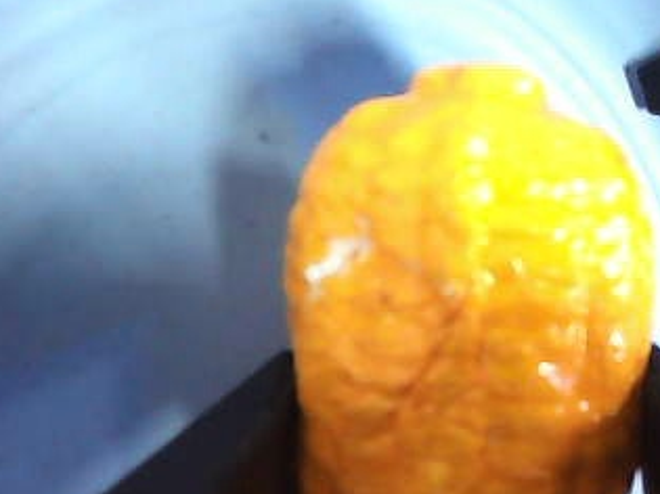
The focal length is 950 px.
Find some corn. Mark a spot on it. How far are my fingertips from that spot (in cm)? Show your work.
Where the fingertips would meet: at (478, 374), depth ≈ 12.3 cm
Corn: at (466, 335), depth ≈ 9.5 cm
Forward = object depth - fingertip depth = 9.5 - 12.3 = -2.8 cm
Right of the fingertips ≈ -0.1 cm
Down from the fingertips ≈ -1.1 cm
Straight-line distance = sqrt(forward^2 + right^2 + down^2) = sqrt((-2.8)^2 + (-0.1)^2 + (-1.1)^2) = 3.0 cm
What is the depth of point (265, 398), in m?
0.105
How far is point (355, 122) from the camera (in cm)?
10.6
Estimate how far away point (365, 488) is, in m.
0.097
